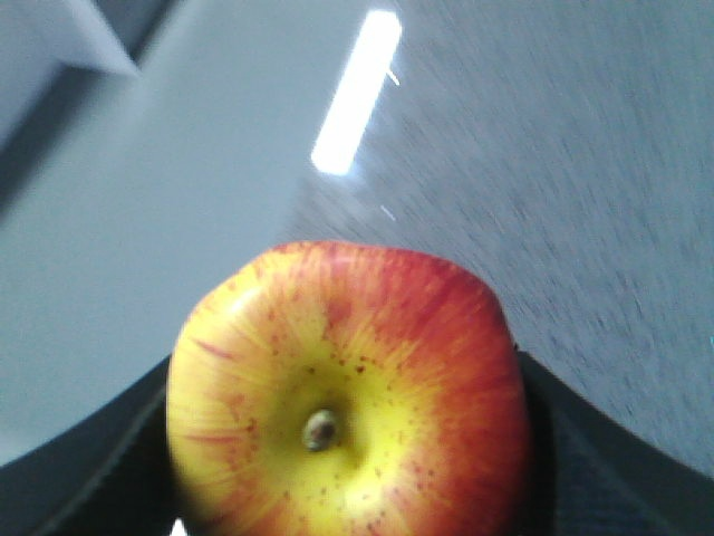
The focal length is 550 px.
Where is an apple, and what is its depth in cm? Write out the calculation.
Location: (346, 399)
Opposite edges: (167, 388), (522, 388)
Size in pixels = 522 - 167 = 355 px
Actual size: about 5.7 cm
Distance from the camera = focal length * actual size / size in pixels = 550 * 5.7 / 355 = 8.8 cm
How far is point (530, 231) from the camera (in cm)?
37.6
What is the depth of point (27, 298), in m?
1.44
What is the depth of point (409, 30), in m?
0.49
